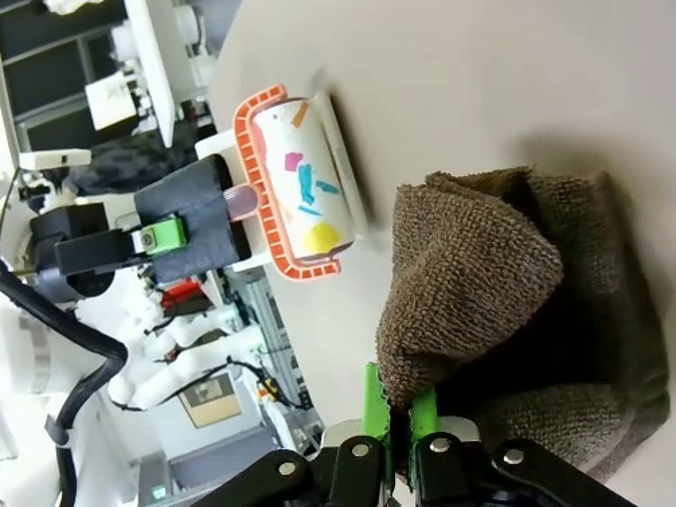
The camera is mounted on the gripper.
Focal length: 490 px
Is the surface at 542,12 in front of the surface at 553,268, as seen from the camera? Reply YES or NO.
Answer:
NO.
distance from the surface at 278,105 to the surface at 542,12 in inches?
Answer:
7.2 inches.
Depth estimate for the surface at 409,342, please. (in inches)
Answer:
4.8 inches.
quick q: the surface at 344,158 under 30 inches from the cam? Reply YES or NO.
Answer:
YES.
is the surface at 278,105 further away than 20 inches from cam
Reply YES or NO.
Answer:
NO.
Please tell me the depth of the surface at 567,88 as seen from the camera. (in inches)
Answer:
5.9 inches.
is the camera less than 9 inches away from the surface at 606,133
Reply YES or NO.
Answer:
YES.
